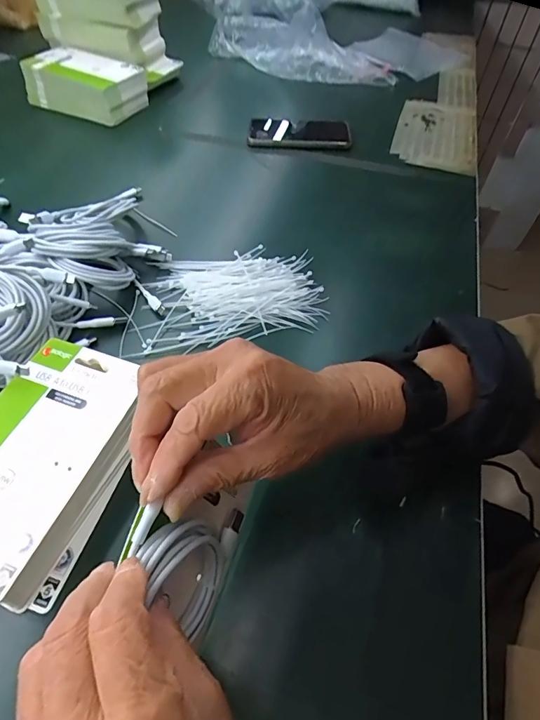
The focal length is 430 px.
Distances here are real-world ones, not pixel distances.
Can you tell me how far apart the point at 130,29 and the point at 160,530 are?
0.738 m

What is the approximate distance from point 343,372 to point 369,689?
0.232 metres

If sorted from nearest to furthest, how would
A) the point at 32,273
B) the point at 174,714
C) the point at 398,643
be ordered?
1. the point at 174,714
2. the point at 398,643
3. the point at 32,273

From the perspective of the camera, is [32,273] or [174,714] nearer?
[174,714]

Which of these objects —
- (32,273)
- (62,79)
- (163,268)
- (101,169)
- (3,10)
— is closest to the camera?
(32,273)

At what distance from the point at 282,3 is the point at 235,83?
0.653ft

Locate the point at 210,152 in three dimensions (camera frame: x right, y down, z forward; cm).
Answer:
(-9.1, -31.6, 65.1)

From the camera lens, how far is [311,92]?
72.0 cm

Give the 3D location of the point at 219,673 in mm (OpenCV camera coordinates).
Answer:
(-36, 227, 309)

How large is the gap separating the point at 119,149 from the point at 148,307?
15.39 inches

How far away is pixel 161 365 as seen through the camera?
24.6 centimetres

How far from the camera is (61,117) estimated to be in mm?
676

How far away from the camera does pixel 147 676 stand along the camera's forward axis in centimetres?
14.9

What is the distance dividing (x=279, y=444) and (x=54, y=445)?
0.175 metres

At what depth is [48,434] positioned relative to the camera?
31.1 cm

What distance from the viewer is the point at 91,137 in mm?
682

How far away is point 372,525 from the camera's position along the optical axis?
34.3 centimetres

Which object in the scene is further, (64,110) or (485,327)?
(64,110)

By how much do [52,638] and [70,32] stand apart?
0.822m

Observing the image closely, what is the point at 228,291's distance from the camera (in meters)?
0.448

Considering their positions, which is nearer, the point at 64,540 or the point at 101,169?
the point at 64,540

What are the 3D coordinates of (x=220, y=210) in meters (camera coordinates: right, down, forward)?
(-0.083, -0.251, 0.716)

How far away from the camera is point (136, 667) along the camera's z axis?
0.149 metres
